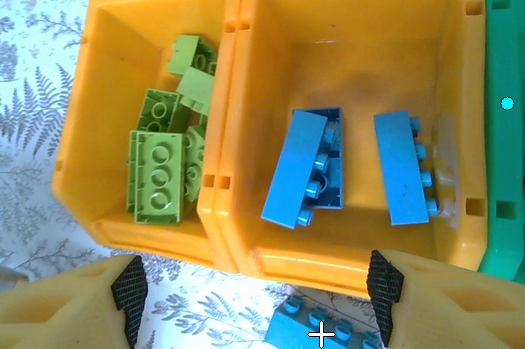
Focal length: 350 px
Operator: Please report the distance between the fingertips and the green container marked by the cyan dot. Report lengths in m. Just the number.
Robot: 0.124
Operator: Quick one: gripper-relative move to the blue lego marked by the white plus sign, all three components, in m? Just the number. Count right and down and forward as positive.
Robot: 0.038, 0.111, 0.058
